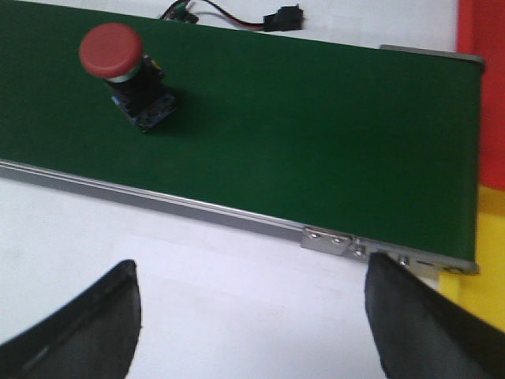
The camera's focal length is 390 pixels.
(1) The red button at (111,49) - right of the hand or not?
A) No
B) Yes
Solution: A) No
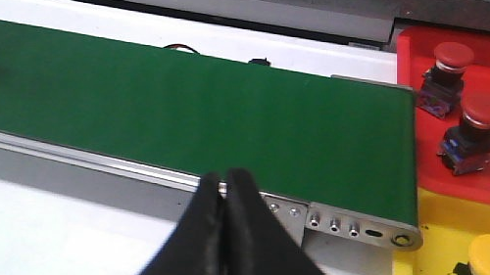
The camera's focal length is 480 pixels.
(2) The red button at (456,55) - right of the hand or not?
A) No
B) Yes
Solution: B) Yes
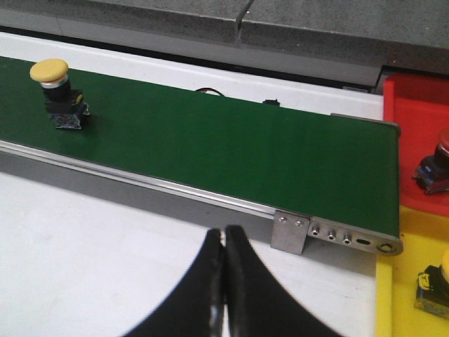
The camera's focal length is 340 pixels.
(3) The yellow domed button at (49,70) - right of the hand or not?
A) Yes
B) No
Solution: B) No
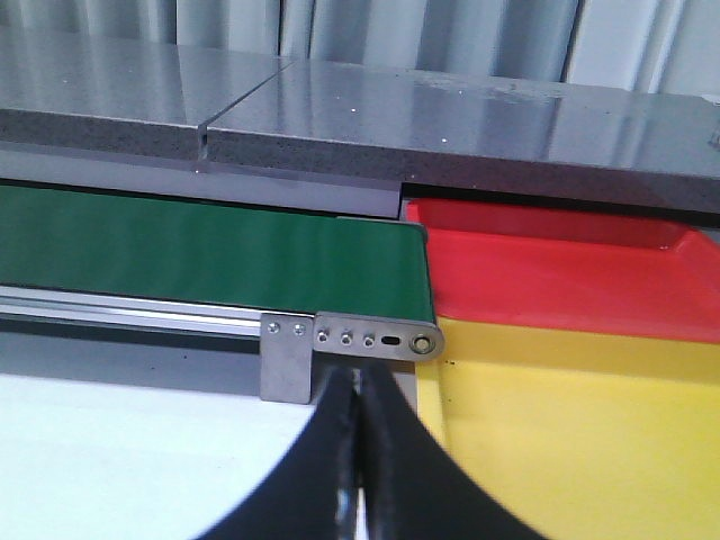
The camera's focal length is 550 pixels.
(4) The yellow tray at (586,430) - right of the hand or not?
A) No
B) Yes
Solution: B) Yes
